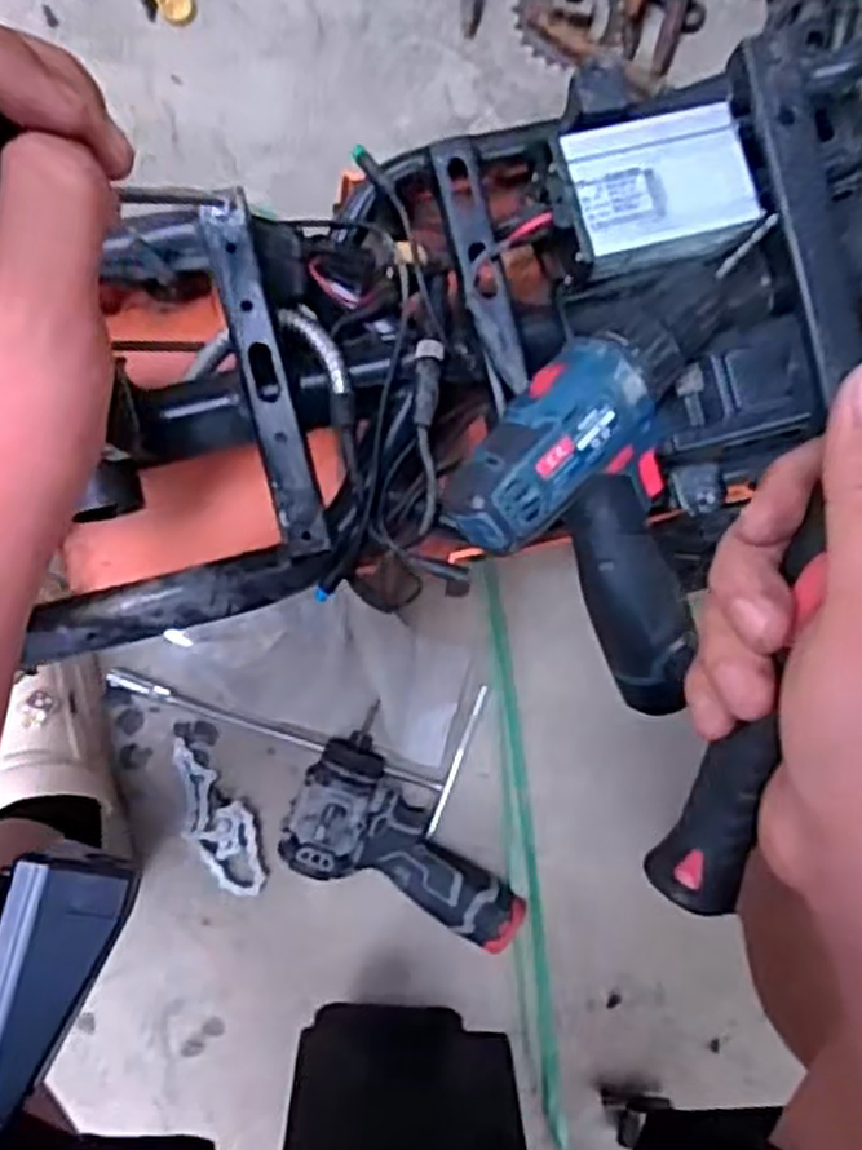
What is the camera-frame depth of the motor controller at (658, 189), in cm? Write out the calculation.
Opposite edges: (564, 205), (747, 158)
Real size across the view ≈ 10.1 cm
Apparent size = √((747 - 564)² + (205 - 158)²) = 189 px
Focal length ≈ 990 px
Depth = focal length × real size / apparent size = 990 × 10.1 / 189 = 52.9 cm
